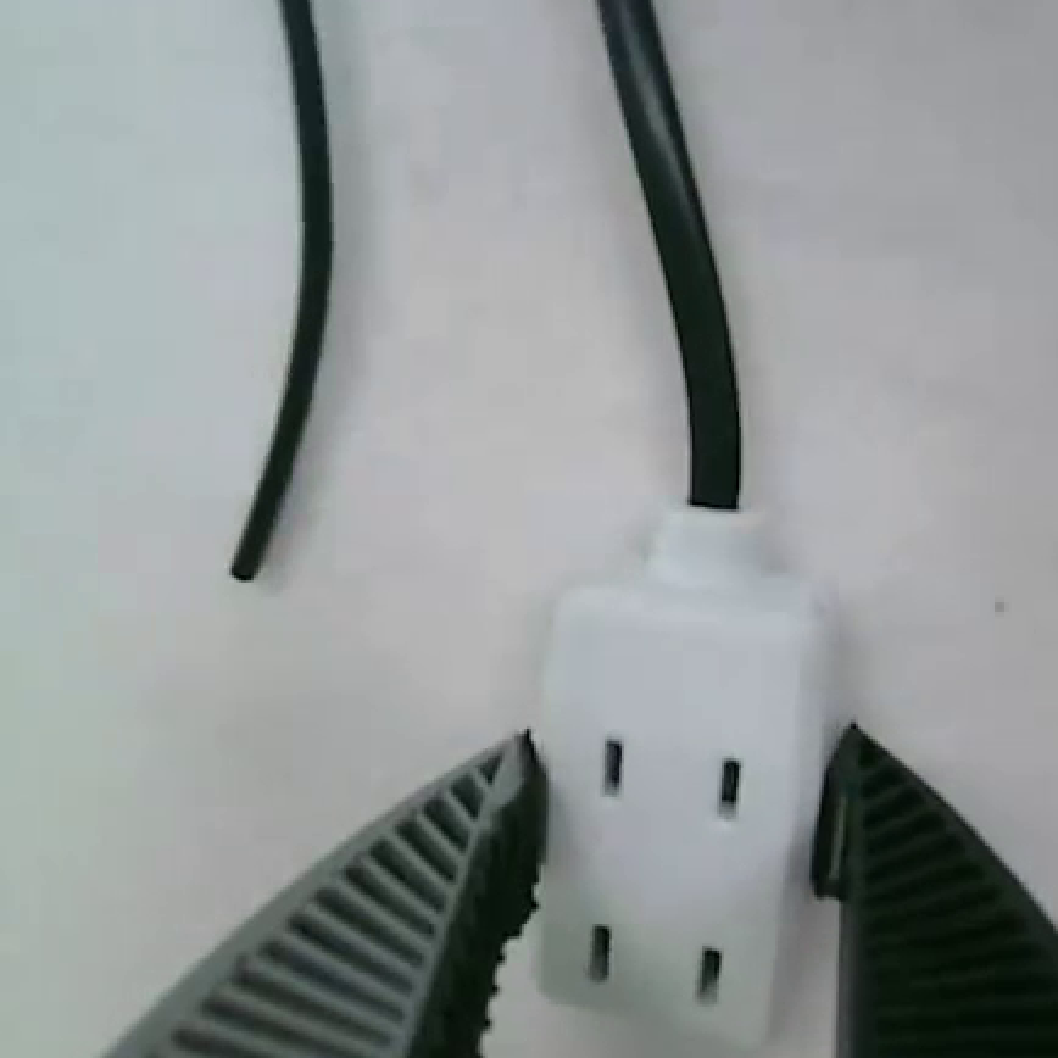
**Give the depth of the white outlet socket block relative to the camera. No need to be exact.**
110 millimetres

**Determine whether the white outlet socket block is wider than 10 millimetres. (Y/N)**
Y

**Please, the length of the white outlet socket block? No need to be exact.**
52 millimetres

